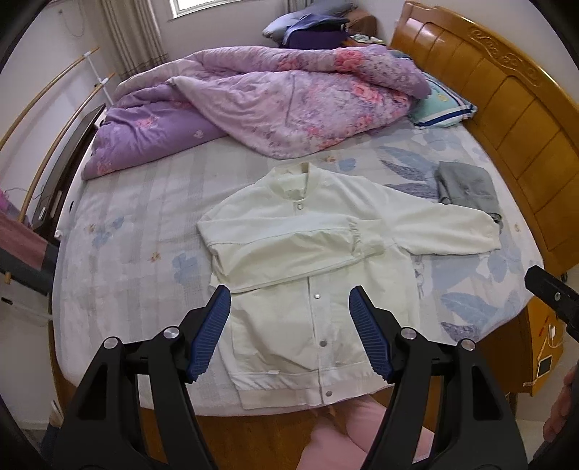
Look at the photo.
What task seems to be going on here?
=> A piece of clothing appears to be getting folded on a bed.
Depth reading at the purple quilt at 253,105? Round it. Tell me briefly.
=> Its depth is about 71 centimetres.
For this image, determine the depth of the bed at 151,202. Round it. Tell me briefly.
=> I'd estimate 67 centimetres.
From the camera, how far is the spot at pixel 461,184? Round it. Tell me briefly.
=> The camera is 60 centimetres from the spot at pixel 461,184.
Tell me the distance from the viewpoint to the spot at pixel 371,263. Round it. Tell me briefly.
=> Maybe 53 centimetres.
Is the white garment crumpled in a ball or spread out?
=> Spread out
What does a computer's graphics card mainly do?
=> It processes and produces the images shown on the screen.
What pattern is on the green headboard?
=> The headboard is not green; it is brown wood.
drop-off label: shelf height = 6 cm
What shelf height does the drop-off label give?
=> 6 cm
